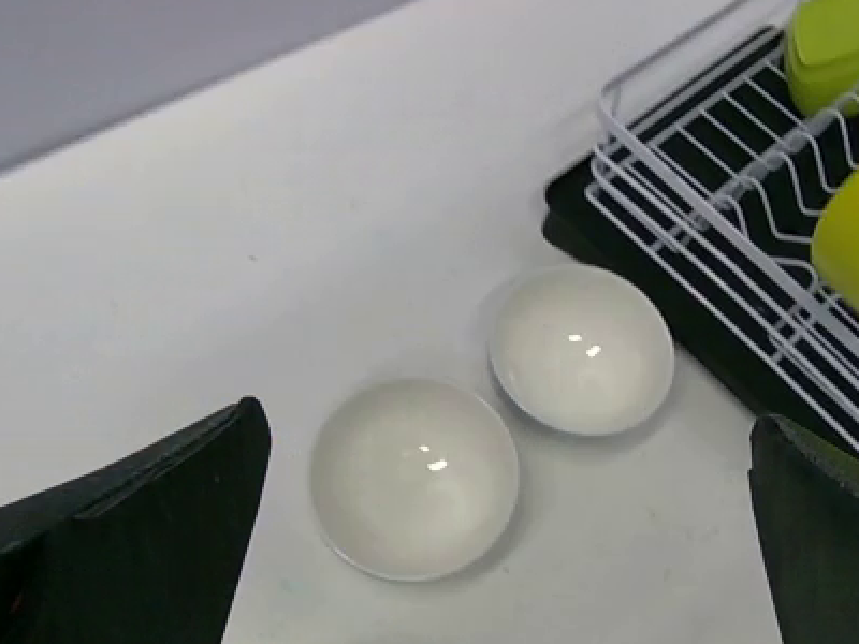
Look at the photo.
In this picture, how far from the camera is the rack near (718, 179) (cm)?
61.8 cm
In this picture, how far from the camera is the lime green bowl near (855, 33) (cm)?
60.6 cm
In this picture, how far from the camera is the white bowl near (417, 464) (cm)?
50.6 cm
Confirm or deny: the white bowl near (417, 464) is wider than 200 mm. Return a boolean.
false
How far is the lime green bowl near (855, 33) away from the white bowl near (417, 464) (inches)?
17.1 in
